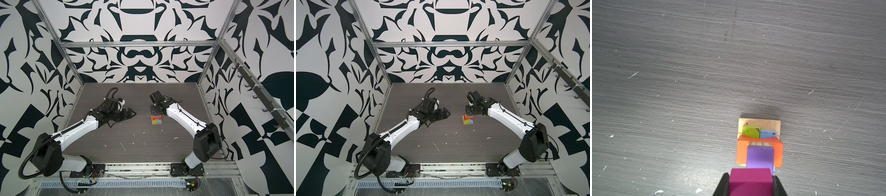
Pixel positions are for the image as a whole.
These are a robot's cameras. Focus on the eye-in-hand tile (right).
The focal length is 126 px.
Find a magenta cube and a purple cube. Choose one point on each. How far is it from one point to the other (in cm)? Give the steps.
Magenta cube: at (750, 195), depth: about 8.0 cm
Purple cube: at (760, 158), depth: about 13.6 cm
Difference across the image: about 0.9 cm
Depth difference = 13.6 - 8.0 = 5.6 cm
Total distance = sqrt(difference across the image^2 + depth difference^2) = sqrt(0.9^2 + 5.6^2) = 5.7 cm
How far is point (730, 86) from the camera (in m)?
0.239
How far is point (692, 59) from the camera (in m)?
0.242
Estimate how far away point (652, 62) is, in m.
0.244
